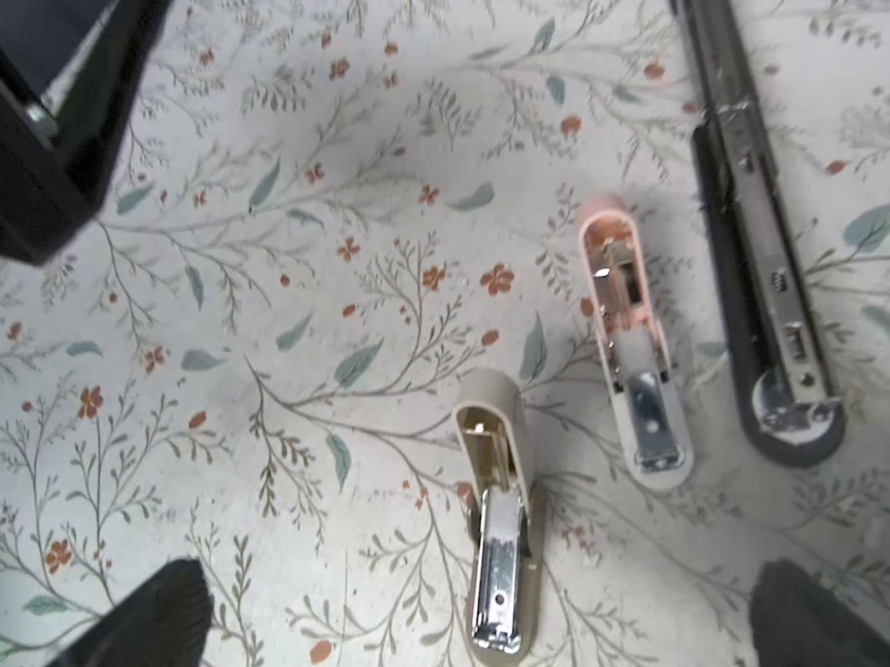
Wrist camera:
Q1. Which direction, left or right, would a camera pan that heads away from the pink stapler near (633, 340)?
[A] left
[B] right
A1. [A]

Q2. Would pulling the beige stapler near (497, 521) toward the pink stapler near (633, 340) mean dragging it to the left in the image?
[A] yes
[B] no
A2. [B]

Q3. Suppose the long black stapler near (741, 200) gets packed so it sits right over the beige stapler near (497, 521). In the photo, does the long black stapler near (741, 200) move right or left?
[A] right
[B] left
A3. [B]

Q4. Cropping slivers off the image's lower edge, which object is lost sooner, the beige stapler near (497, 521) or the long black stapler near (741, 200)?
[A] the long black stapler
[B] the beige stapler
A4. [B]

Q5. Treated as a south-up map, would the beige stapler near (497, 521) lie to the north of the pink stapler near (633, 340)?
[A] no
[B] yes
A5. [B]

